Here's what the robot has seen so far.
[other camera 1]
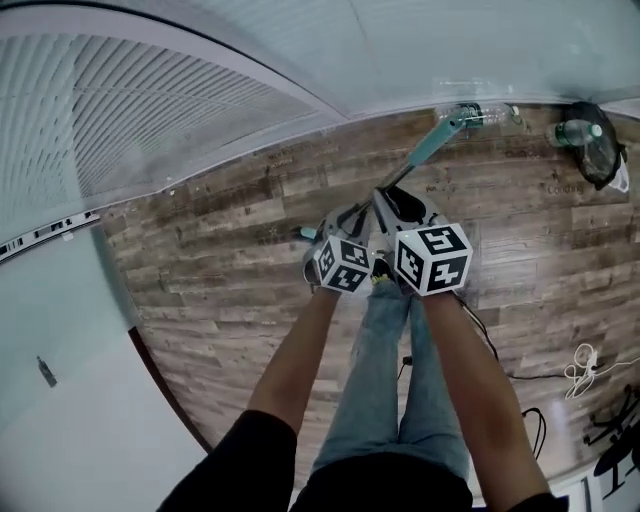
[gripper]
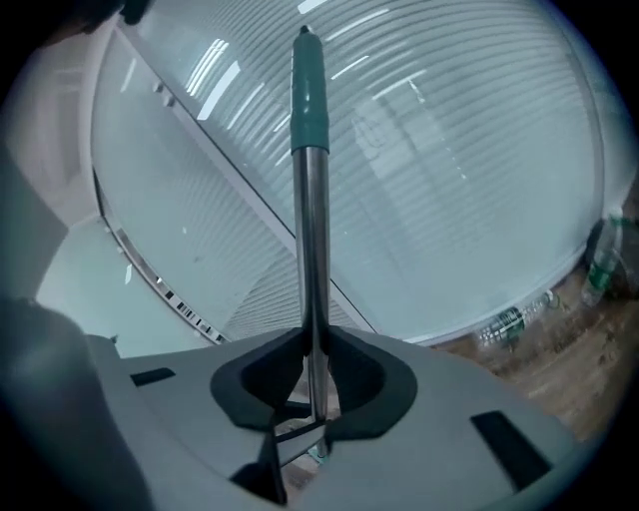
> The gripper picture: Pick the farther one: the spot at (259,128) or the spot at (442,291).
the spot at (442,291)
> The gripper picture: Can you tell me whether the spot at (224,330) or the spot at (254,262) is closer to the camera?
the spot at (254,262)
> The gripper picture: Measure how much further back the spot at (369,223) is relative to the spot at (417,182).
2.7 in
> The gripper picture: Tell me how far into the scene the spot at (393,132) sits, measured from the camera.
7.9 in
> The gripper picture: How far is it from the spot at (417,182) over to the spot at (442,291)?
12.2 in
